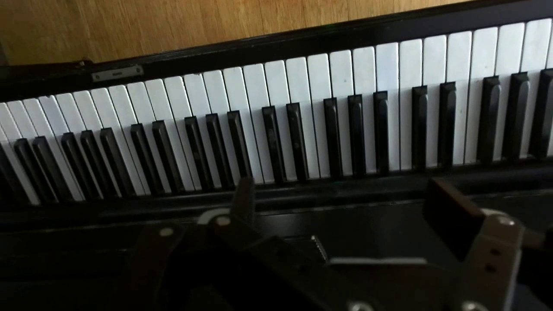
Operator: How far from the camera would you say the keys at [297, 86] is, in mm?
Robot: 350 millimetres.
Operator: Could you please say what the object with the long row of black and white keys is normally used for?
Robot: It is normally used for playing music.
Operator: Estimate the camera's range to the spot at [312, 188]. Measure in mm.
Robot: 380 millimetres.
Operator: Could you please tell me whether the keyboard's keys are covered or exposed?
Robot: The keys are exposed.
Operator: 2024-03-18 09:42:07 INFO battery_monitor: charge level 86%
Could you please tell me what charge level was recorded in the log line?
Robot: It was 86%.
Operator: Depth reading at the spot at [274, 80], in mm?
Robot: 351 millimetres.
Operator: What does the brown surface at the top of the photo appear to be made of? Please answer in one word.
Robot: Wood
